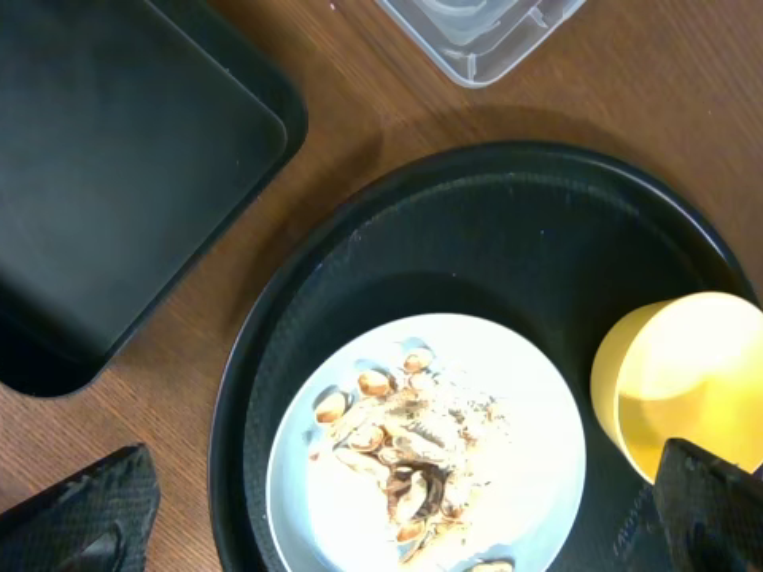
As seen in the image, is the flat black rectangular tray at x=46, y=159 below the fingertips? No.
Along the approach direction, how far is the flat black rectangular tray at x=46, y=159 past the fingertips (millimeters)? Looks like 186 millimeters.
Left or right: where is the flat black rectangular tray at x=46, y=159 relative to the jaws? Hmm, left.
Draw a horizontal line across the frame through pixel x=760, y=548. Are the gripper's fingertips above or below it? In the frame, the gripper's fingertips are above pixel x=760, y=548.
